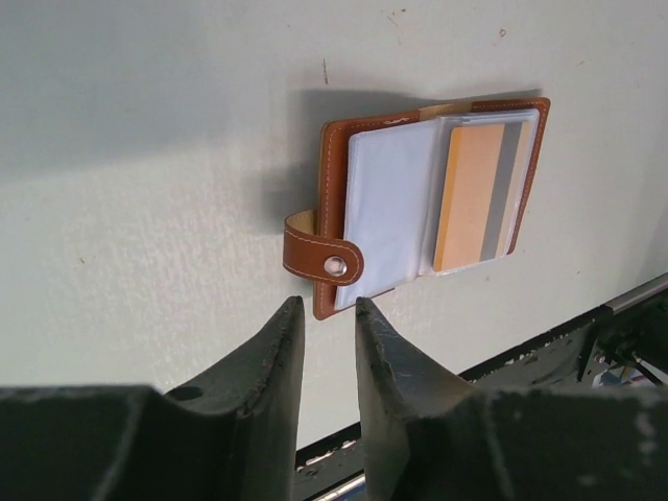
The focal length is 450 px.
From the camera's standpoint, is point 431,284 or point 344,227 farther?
point 431,284

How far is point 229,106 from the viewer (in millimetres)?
181

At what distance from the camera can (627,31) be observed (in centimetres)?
28.1

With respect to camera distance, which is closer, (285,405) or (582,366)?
(285,405)

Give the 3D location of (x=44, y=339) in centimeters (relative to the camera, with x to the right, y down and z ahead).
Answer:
(-12.1, 3.7, 18.5)

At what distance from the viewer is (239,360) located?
9.1cm

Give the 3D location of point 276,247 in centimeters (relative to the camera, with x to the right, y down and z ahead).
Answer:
(-2.9, -0.1, 22.3)

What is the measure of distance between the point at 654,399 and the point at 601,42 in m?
0.311

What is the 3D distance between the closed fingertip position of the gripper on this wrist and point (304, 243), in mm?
48

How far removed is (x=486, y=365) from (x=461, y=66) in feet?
0.826

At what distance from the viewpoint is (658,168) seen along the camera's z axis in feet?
1.232

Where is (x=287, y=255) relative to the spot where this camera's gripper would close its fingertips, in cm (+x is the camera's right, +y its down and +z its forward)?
(-1.8, -1.6, 4.6)

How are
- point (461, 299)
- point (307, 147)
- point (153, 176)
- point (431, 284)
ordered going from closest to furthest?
point (153, 176), point (307, 147), point (431, 284), point (461, 299)

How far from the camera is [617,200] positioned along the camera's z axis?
0.365m

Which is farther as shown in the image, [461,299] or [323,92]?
[461,299]

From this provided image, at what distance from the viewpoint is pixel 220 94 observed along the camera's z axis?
0.583 feet

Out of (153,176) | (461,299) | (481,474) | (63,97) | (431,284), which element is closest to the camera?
(481,474)

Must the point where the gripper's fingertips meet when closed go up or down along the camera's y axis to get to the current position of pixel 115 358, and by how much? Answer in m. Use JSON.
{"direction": "down", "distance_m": 0.032}

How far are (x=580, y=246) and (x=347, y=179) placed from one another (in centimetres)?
26.0

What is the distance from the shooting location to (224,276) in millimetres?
215

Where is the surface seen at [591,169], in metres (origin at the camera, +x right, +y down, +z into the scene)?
(0.188, -0.059, 0.326)

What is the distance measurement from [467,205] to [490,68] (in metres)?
0.074

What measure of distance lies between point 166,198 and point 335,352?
0.472ft

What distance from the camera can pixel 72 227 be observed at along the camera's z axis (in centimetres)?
17.2

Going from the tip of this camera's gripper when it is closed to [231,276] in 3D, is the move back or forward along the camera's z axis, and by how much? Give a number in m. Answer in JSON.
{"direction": "forward", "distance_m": 0.067}

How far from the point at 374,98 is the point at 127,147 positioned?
11.1 centimetres

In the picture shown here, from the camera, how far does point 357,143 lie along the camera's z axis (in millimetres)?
190
